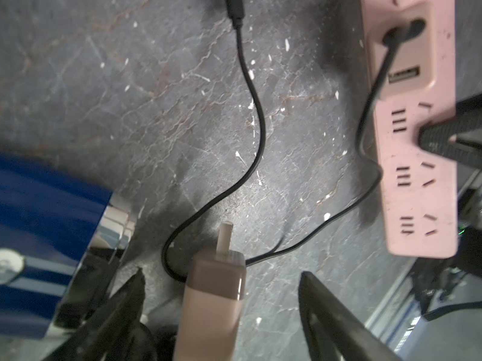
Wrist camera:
Prompt: How far does the camera sit from the pink power strip seen at (419, 177)? Reply in plain English.
Response: 15.5 centimetres.

Prompt: Which way is the pink power strip seen at (419, 177) from the gripper, left or right? Reply in plain English.
Response: That's right.

